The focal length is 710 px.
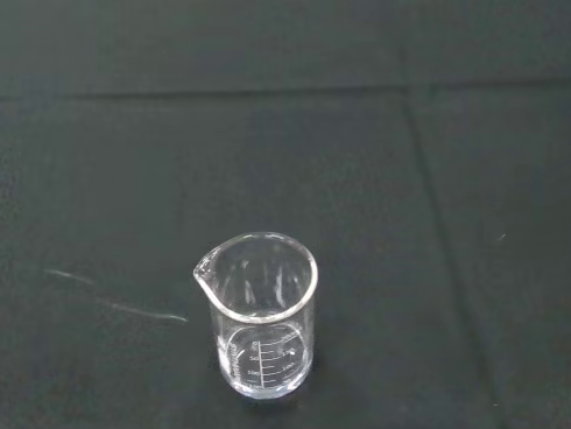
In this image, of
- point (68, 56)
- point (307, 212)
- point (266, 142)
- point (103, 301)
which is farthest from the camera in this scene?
point (68, 56)

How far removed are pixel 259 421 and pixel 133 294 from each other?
5.47 inches

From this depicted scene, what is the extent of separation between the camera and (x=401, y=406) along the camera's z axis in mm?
469

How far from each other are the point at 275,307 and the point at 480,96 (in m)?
0.336

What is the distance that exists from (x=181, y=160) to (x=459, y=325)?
0.911ft

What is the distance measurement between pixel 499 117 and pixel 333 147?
16.4cm

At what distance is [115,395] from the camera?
48.0 cm

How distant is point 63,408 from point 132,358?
52 mm

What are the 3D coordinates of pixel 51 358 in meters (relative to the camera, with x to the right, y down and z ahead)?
(-0.159, 0.098, 0.500)

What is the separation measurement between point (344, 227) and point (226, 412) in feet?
0.587

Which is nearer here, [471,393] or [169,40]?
[471,393]

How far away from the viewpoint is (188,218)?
58.2cm

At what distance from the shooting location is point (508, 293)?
1.734ft

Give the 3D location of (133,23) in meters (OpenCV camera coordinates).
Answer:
(-0.161, -0.203, 0.769)

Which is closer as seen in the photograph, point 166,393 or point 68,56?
point 166,393

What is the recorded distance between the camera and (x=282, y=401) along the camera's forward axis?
1.555 feet

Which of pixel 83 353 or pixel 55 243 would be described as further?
pixel 55 243

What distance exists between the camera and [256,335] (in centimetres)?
42.0

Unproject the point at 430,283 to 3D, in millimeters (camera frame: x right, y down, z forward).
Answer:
(110, 53, 535)

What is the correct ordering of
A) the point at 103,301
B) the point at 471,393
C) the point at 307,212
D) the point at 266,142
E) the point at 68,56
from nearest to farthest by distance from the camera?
the point at 471,393 → the point at 103,301 → the point at 307,212 → the point at 266,142 → the point at 68,56

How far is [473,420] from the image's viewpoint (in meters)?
0.462

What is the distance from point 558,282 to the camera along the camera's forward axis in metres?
0.534

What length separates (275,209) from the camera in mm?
588
